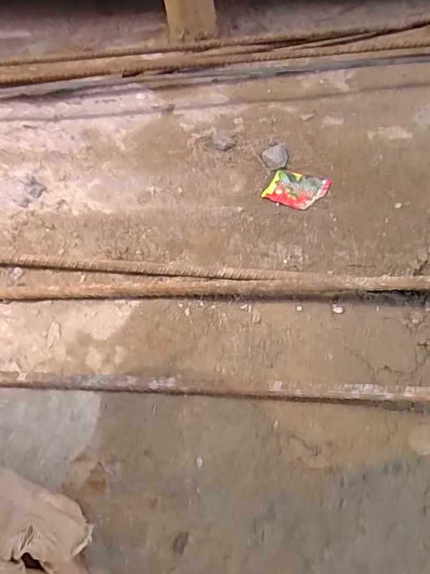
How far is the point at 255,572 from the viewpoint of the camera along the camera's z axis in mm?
315

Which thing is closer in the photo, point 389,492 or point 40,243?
point 389,492

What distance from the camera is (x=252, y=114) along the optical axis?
613 mm

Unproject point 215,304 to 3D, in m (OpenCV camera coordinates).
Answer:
(0.000, 0.017, 0.435)

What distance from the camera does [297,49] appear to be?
25.51 inches

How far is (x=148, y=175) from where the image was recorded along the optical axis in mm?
556

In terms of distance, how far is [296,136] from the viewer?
57.9cm

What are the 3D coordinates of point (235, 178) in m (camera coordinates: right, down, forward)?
(0.025, -0.132, 0.545)

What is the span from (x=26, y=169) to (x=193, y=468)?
0.431 metres

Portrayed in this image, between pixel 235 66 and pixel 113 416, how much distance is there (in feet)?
1.692

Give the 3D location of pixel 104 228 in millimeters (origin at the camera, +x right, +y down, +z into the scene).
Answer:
(-124, -65, 502)

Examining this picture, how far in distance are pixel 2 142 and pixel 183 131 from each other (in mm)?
247

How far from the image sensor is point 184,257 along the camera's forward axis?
1.520 ft

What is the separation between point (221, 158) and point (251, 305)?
0.739 feet

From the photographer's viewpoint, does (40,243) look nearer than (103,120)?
Yes

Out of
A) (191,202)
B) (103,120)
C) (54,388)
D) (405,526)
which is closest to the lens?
(405,526)

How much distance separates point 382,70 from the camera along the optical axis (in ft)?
2.018

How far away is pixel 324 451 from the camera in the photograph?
1.166 ft

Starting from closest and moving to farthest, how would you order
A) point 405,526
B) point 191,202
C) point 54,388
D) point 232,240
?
1. point 405,526
2. point 54,388
3. point 232,240
4. point 191,202

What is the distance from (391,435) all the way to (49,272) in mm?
362

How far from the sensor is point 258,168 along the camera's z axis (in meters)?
0.551

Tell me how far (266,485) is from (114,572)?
0.124m
